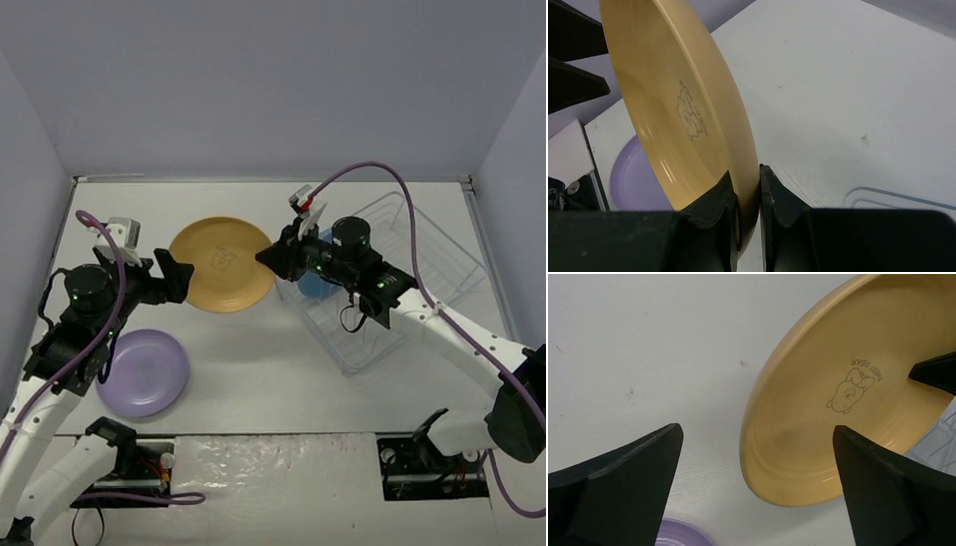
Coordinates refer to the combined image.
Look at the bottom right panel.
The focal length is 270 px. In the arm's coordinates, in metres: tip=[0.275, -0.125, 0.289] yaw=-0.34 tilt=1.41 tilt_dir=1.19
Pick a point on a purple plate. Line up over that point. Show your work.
Purple plate: at (684, 544)
Where the gripper would land: (753, 436)
Offset right in the picture ~ -0.032 m
Offset up in the picture ~ -0.051 m
Picture right, in the arm's axes = (cos(yaw), sin(yaw)) = (cos(-0.34), sin(-0.34)) = (0.943, -0.333)
Picture up, in the arm's axes = (-sin(yaw), cos(yaw)) = (0.333, 0.943)
Move = offset right * picture right + offset up * picture up = -0.032 * (0.943, -0.333) + (-0.051) * (0.333, 0.943) = (-0.047, -0.037) m
New position = tip + move = (0.275, -0.125) + (-0.047, -0.037) = (0.228, -0.162) m
Distance to move = sqrt((-0.047)**2 + (-0.037)**2) = 0.060 m
Already lined up (within 0.02 m)? 0.060 >= 0.02, so no
